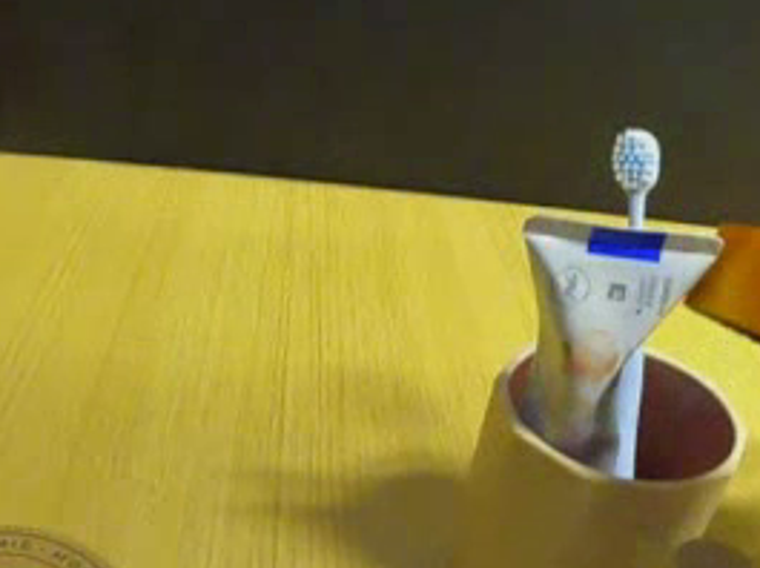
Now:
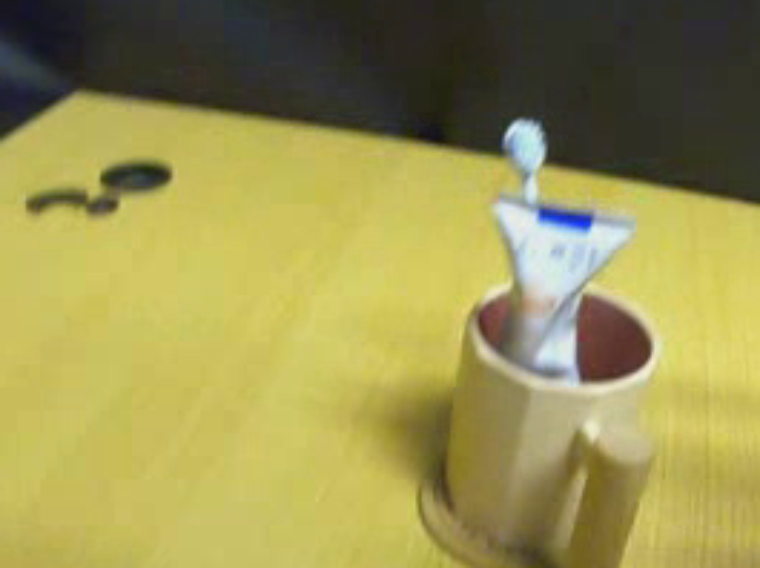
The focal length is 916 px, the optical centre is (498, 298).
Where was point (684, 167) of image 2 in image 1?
[271, 150]
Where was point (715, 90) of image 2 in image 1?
[296, 48]
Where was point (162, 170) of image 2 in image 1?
out of view
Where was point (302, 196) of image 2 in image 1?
out of view
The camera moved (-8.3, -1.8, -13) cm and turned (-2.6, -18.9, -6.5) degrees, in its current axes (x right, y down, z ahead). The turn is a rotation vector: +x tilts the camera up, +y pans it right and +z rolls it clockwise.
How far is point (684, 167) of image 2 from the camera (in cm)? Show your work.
In image 1: (271, 150)
Lens distortion: too large to triangulate
Estimated depth ≈ 67.0 cm
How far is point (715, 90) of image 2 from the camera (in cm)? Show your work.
In image 1: (296, 48)
Lens distortion: too large to triangulate
Estimated depth ≈ 62.0 cm
